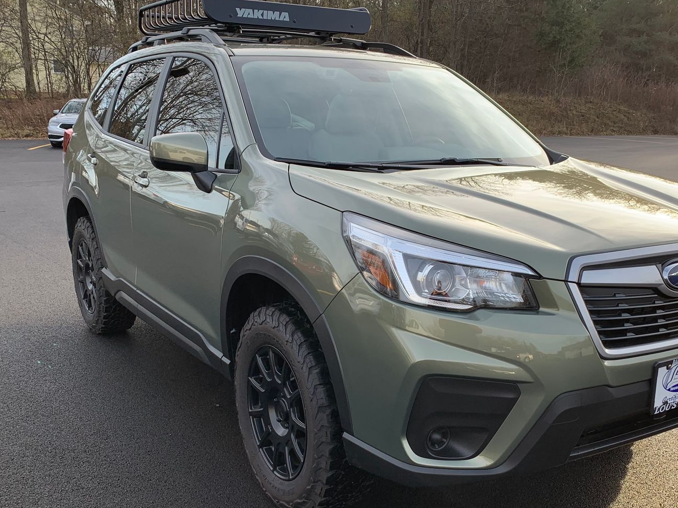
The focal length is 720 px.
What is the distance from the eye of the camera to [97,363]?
4.62 metres

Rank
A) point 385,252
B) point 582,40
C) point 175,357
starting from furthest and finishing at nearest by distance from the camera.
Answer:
point 582,40 → point 175,357 → point 385,252

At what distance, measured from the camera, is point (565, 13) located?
1503 inches

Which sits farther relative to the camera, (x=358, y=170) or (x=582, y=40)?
(x=582, y=40)

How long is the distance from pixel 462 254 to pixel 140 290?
2.36 metres

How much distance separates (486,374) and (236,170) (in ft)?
5.00

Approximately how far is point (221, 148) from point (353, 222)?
1.14 m

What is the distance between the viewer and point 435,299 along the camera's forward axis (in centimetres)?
223

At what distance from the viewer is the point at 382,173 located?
3017 millimetres

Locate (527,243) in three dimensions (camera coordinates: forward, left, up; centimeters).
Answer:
(228, -60, 3)

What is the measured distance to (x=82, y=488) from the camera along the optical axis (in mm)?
3114

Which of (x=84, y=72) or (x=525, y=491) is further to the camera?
(x=84, y=72)

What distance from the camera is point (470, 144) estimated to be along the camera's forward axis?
3.67 meters

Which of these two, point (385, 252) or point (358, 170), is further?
point (358, 170)

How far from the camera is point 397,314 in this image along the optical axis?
2.23m

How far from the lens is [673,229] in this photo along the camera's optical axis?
2.49 m

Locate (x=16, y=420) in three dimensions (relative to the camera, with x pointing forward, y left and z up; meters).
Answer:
(3.79, 1.66, -0.86)

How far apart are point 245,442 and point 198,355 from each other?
1.86 ft

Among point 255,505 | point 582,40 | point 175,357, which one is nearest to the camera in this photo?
point 255,505

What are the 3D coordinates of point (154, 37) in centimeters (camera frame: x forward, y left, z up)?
(469, 114, 135)

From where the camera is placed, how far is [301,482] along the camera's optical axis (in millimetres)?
2691

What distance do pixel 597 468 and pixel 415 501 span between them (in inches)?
35.3

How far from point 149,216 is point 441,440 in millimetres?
2204
